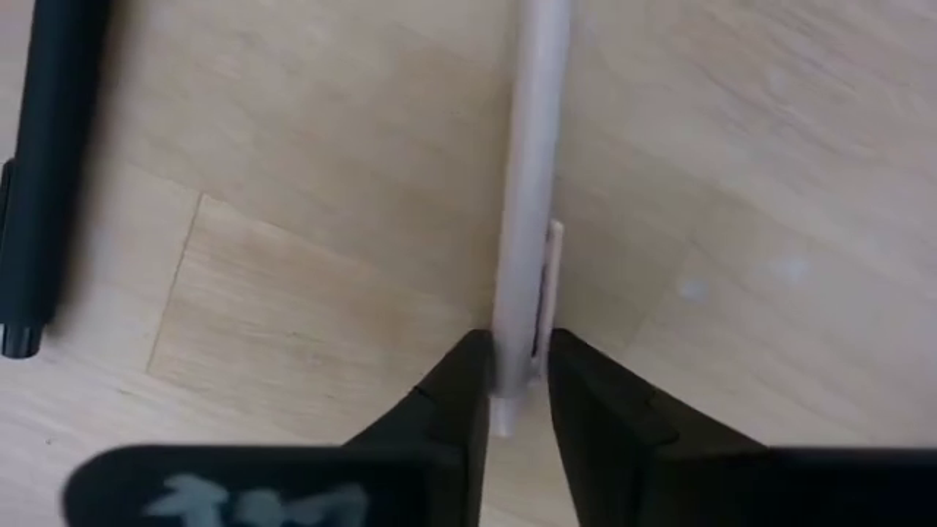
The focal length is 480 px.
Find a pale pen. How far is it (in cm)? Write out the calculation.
Position in the image: (527, 174)
Endpoints: (502, 215), (555, 220)
Apparent span = √((555 − 502)² + (220 − 215)²) = 53 px
Real span ≈ 1.0 cm
Distance = focal length × real span / apparent span = 480 × 1.0 / 53 = 9.1 cm
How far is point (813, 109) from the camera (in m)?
0.08
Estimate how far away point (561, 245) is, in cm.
9.1
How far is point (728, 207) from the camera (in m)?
0.09
